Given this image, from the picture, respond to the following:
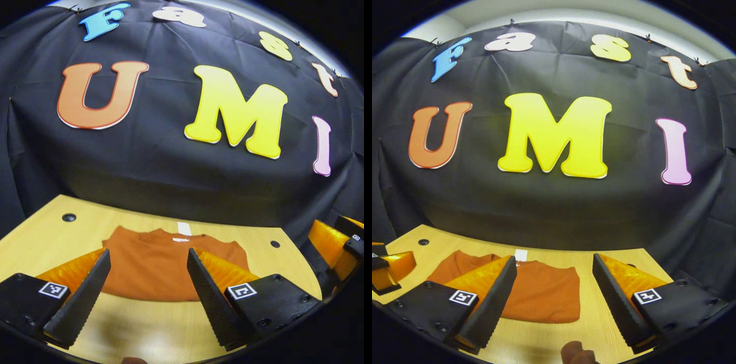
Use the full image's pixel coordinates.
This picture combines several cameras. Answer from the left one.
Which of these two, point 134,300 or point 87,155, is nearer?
point 134,300

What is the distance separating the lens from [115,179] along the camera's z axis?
1.611 feet

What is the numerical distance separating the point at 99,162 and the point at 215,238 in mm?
483

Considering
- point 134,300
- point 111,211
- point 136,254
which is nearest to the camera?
point 134,300

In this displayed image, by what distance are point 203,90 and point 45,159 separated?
0.613 meters

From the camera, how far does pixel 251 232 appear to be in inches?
23.12

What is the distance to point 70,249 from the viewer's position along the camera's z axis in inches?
12.71

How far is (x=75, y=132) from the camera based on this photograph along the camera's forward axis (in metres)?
0.409

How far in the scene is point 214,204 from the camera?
551mm

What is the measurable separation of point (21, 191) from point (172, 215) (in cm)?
69.4

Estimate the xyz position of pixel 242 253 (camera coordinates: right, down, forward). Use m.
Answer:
(0.202, 0.250, 0.442)

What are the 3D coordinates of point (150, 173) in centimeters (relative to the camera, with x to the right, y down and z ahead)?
(-9.3, -2.9, 47.9)

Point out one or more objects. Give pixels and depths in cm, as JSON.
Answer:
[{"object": "white tag", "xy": [183, 229], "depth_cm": 53.8}, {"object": "table", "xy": [34, 248], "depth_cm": 26.7}, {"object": "garment", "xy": [154, 263], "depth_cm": 35.3}]

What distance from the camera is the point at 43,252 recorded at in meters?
0.271

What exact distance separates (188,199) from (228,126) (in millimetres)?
291

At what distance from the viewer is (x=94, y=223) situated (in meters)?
0.454

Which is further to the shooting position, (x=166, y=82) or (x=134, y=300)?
(x=166, y=82)

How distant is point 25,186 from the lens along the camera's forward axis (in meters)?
0.452
